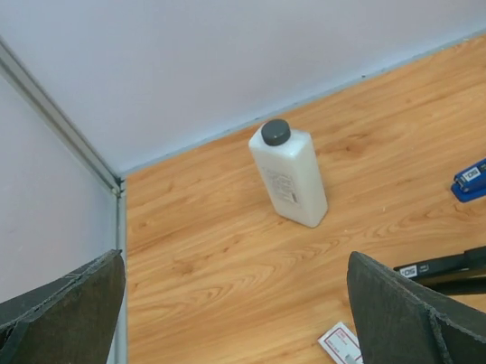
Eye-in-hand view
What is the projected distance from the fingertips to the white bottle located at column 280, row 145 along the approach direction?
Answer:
approximately 11.4 in
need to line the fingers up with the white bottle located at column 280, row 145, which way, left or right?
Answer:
right
